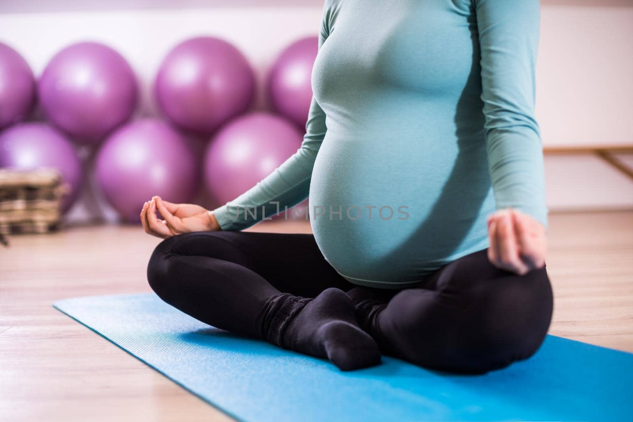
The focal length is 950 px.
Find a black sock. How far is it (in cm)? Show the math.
Location: (323, 330)
Opposite edges: (277, 311), (379, 352)
Size in pixels = sqrt((379 - 277)^2 + (352 - 311)^2) = 110 px
Physical size ≈ 21.2 cm
Distance = focal length * physical size / size in pixels = 950 * 21.2 / 110 = 183.1 cm
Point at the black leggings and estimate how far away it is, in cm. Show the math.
Location: (397, 320)
Opposite edges: (150, 263), (546, 326)
Size in pixels = sqrt((546 - 150)^2 + (326 - 263)^2) = 401 px
Physical size ≈ 75.7 cm
Distance = focal length * physical size / size in pixels = 950 * 75.7 / 401 = 179.3 cm
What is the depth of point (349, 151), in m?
1.859
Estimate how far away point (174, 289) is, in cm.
201.5
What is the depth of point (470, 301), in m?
1.627
